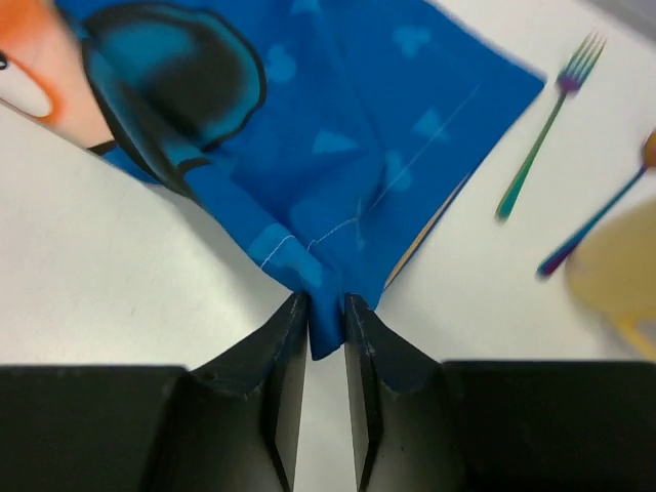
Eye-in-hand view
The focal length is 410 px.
[request] Estimate the distance from the fingertips to the spoon @ x=547, y=267.
[reply] 24.1 centimeters
[request] Compute the distance between the fingertips and the fork.
[reply] 37.1 centimeters
